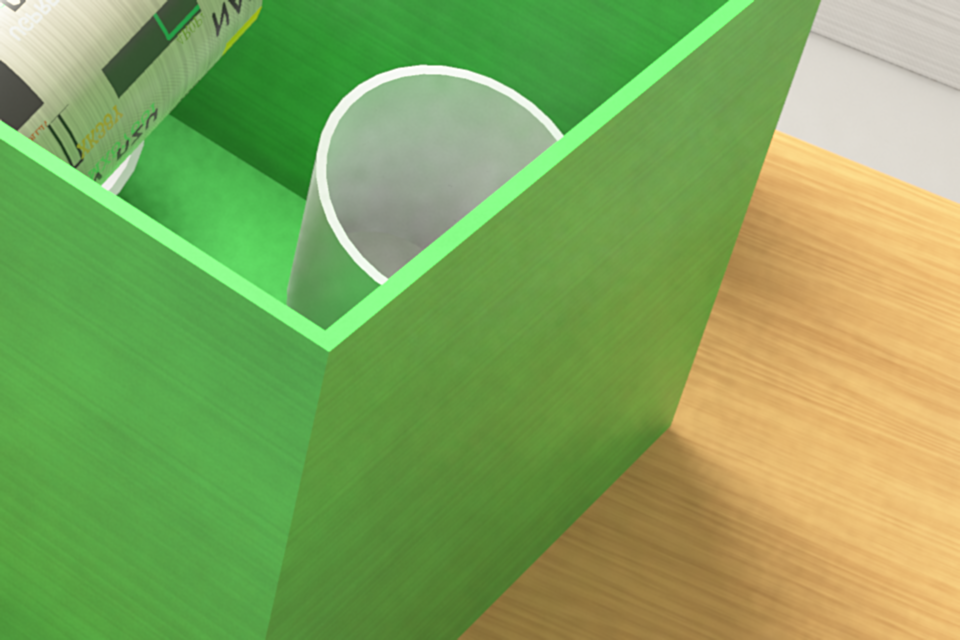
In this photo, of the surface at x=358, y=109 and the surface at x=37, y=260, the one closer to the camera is the surface at x=37, y=260.
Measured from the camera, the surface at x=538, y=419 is 810 millimetres away.
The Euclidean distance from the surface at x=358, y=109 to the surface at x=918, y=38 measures 1853 millimetres.
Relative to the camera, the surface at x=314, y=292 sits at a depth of 850 millimetres.
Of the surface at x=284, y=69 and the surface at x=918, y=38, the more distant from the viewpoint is the surface at x=918, y=38.
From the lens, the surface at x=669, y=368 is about 910 millimetres away.
